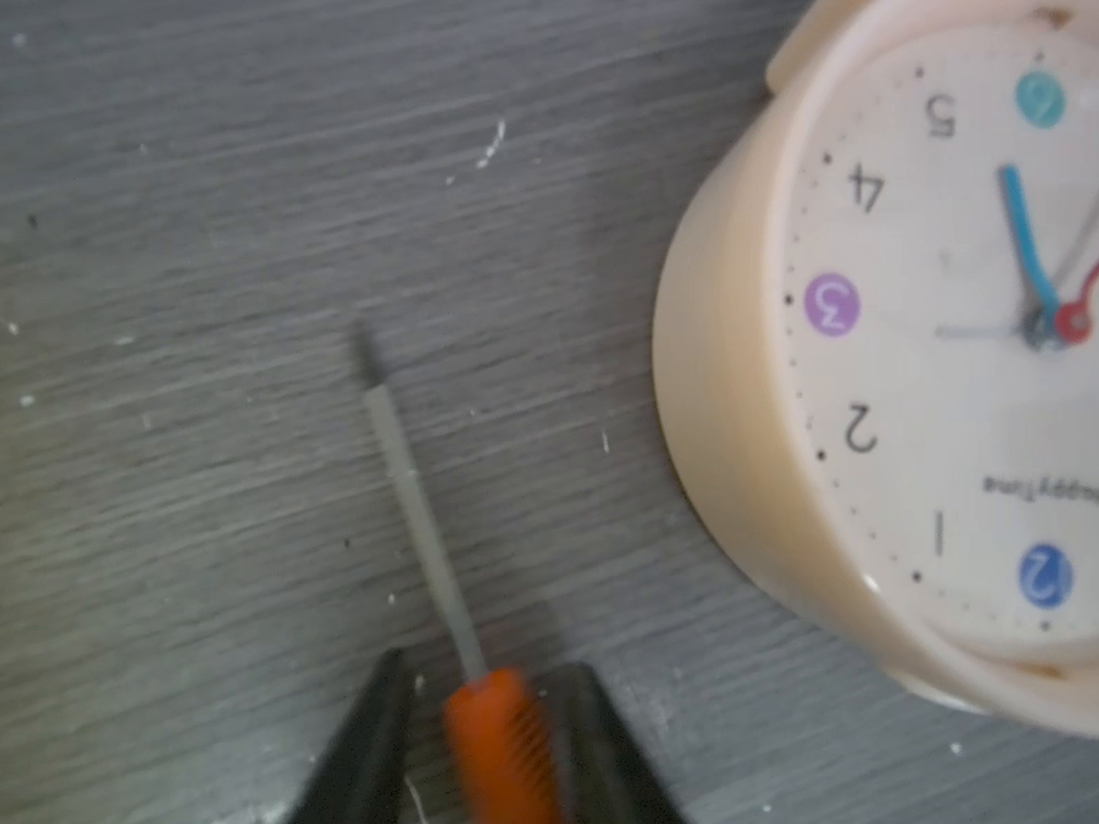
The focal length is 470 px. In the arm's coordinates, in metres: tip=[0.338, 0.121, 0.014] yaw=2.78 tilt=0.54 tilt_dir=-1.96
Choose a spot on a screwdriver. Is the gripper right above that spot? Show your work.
Screwdriver: pixel (502, 735)
Where the gripper would land: (497, 682)
Gap right in the picture ≈ 0.001 m
Gap up in the picture ≈ -0.005 m
Picture right, in the arm's axes = (cos(yaw), sin(yaw)) = (cos(2.78), sin(2.78)) = (-0.935, 0.354)
Picture up, in the arm's axes = (-sin(yaw), cos(yaw)) = (-0.354, -0.935)
Move = gap right × picture right + gap up × picture up = 0.001 × (-0.935, 0.354) + (-0.005) × (-0.354, -0.935) = (0.001, 0.005) m
Goal = tip + move = (0.338, 0.121) + (0.001, 0.005) = (0.339, 0.126) m
Distance to move = √(0.001² + 0.005²) = 0.005 m
Lined up (within 0.02 m)? 0.005 < 0.02, so yes
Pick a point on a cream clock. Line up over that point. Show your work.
Cream clock: pixel (940, 361)
Where the gripper would land: (497, 682)
Gap right in the picture ≈ 0.076 m
Gap up in the picture ≈ 0.058 m
Picture right, in the arm's axes = (cos(yaw), sin(yaw)) = (cos(2.78), sin(2.78)) = (-0.935, 0.354)
Picture up, in the arm's axes = (-sin(yaw), cos(yaw)) = (-0.354, -0.935)
Move = gap right × picture right + gap up × picture up = 0.076 × (-0.935, 0.354) + 0.058 × (-0.354, -0.935) = (-0.092, -0.027) m
Goal = tip + move = (0.338, 0.121) + (-0.092, -0.027) = (0.246, 0.094) m
Distance to move = √((-0.092)² + (-0.027)²) = 0.096 m
Already lined up (within 0.02 m)? 0.096 ≥ 0.02, so no
